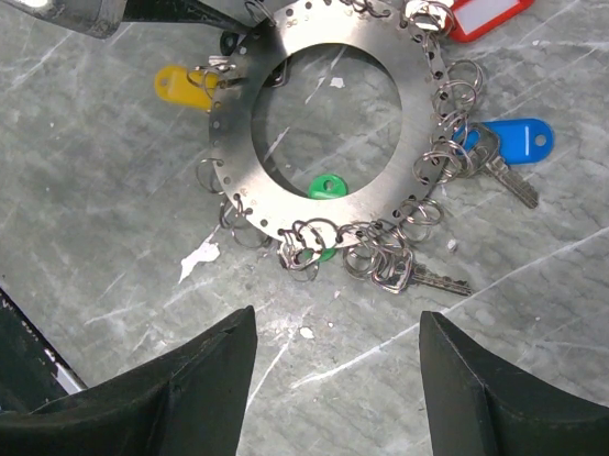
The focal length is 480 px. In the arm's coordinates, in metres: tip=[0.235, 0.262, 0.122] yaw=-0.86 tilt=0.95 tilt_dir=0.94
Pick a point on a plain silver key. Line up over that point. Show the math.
Plain silver key: at (432, 282)
Where the gripper would land: (410, 304)
Gap right in the image ≈ 0.011 m
Gap up in the image ≈ 0.011 m
Image right, in the arm's axes = (cos(yaw), sin(yaw)) = (cos(-0.86), sin(-0.86)) = (0.652, -0.758)
Image up, in the arm's axes = (-sin(yaw), cos(yaw)) = (0.758, 0.652)
Move = gap right * image right + gap up * image up = 0.011 * (0.652, -0.758) + 0.011 * (0.758, 0.652) = (0.016, -0.001) m
New position = tip + move = (0.235, 0.262) + (0.016, -0.001) = (0.251, 0.261) m
Length of the move = sqrt(0.016^2 + (-0.001)^2) = 0.016 m
Lined up already (within 0.02 m)? 0.016 < 0.02, so yes
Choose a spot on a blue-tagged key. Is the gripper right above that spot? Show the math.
Blue-tagged key: at (521, 138)
Where the gripper would land: (410, 304)
Gap right in the image ≈ 0.057 m
Gap up in the image ≈ 0.083 m
Image right, in the arm's axes = (cos(yaw), sin(yaw)) = (cos(-0.86), sin(-0.86)) = (0.652, -0.758)
Image up, in the arm's axes = (-sin(yaw), cos(yaw)) = (0.758, 0.652)
Move = gap right * image right + gap up * image up = 0.057 * (0.652, -0.758) + 0.083 * (0.758, 0.652) = (0.100, 0.011) m
New position = tip + move = (0.235, 0.262) + (0.100, 0.011) = (0.335, 0.273) m
Length of the move = sqrt(0.100^2 + 0.011^2) = 0.101 m
Lined up (within 0.02 m)? 0.101 >= 0.02, so no
